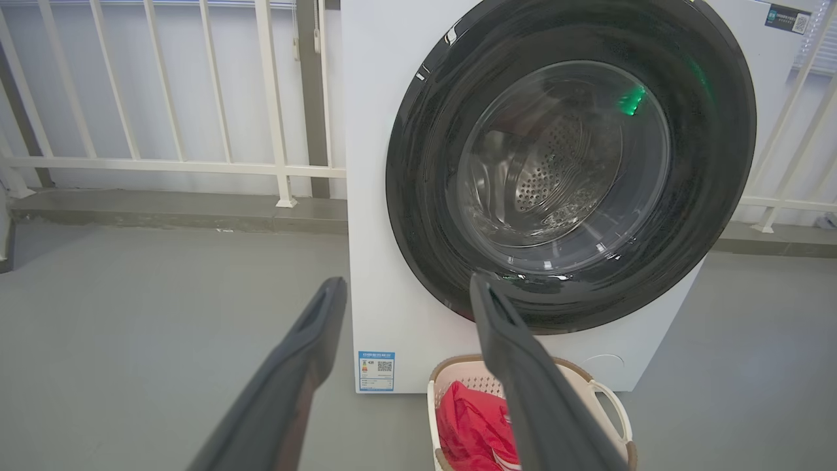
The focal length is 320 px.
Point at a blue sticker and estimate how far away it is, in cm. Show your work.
Location: (376, 362)
Opposite edges: (358, 371), (393, 371)
Apparent span = 393 - 358 = 35 px
Physical span: about 6.2 cm
Distance from the camera = focal length * physical span / apparent span = 320 * 6.2 / 35 = 56.7 cm
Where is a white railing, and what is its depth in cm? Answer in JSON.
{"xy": [207, 167], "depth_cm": 106.6}
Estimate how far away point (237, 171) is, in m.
1.081
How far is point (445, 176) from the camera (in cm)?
42.0
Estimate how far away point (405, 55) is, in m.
0.360
